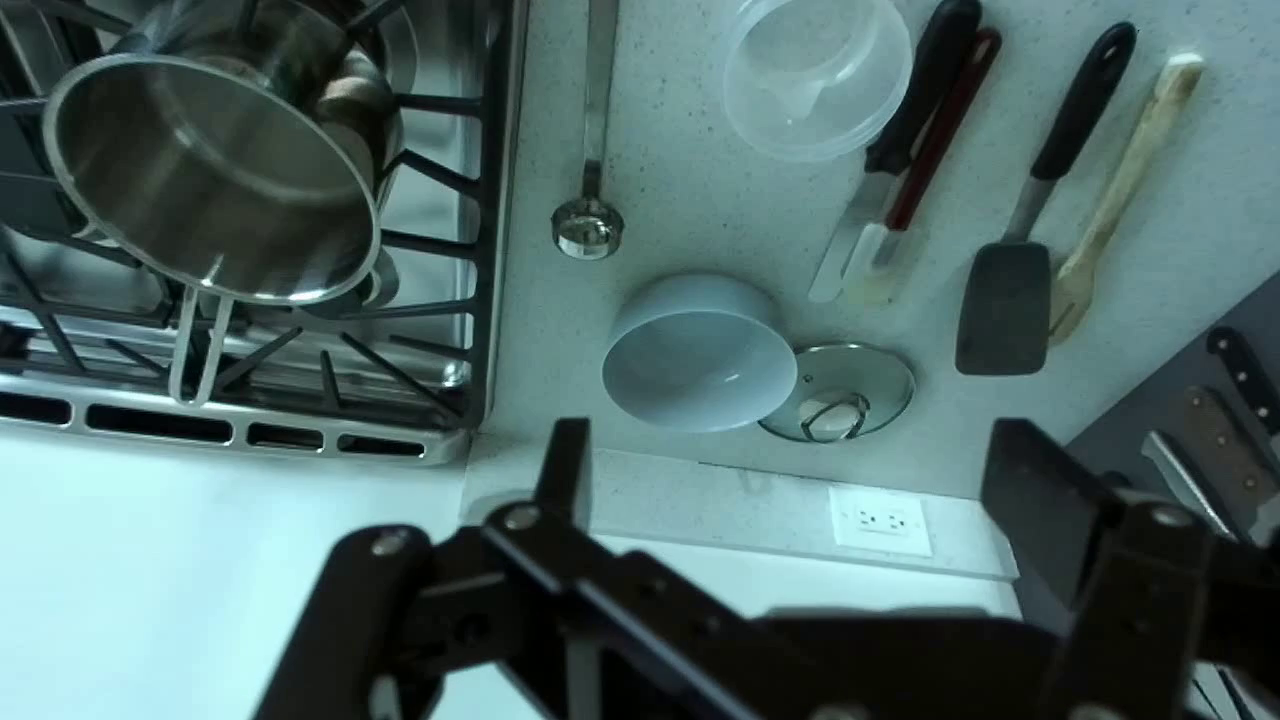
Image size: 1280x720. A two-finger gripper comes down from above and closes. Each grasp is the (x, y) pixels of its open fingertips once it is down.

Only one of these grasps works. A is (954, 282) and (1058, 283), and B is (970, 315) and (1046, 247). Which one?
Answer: A

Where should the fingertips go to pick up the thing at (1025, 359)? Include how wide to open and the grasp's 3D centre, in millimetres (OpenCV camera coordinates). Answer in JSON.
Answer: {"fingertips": [[948, 326], [1053, 326]], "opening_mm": 90, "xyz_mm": [308, -31, 636]}

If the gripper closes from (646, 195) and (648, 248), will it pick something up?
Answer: No

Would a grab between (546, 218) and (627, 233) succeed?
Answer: Yes

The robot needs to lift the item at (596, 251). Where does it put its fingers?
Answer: [[533, 216], [643, 228]]

